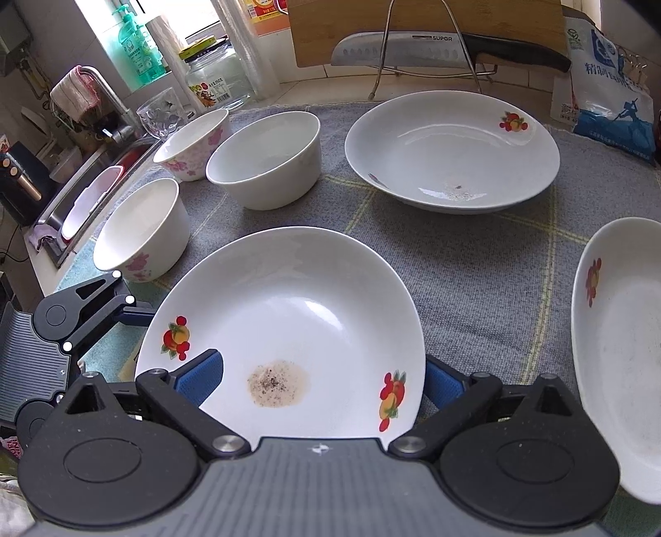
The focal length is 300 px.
Guess how far the surface at 459,141 is from the lens. Answer: about 24.4 centimeters
Depth order question: does the surface at 290,448 come after the surface at 529,146 going away from the camera? (Y/N) Answer: N
Work out whether the surface at 499,184 or the surface at 348,119 is the more distant one. Answer: the surface at 348,119
What is the depth value of the surface at 534,317? Answer: about 15.0 centimeters
